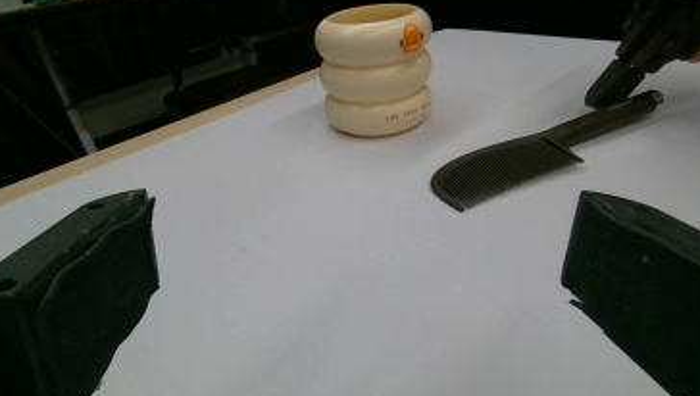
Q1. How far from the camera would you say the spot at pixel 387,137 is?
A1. roughly 38.1 cm

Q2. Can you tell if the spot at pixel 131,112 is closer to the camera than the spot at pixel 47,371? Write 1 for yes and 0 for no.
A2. 0

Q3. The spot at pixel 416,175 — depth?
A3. roughly 32.0 cm

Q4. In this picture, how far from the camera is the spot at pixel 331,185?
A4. roughly 31.8 cm

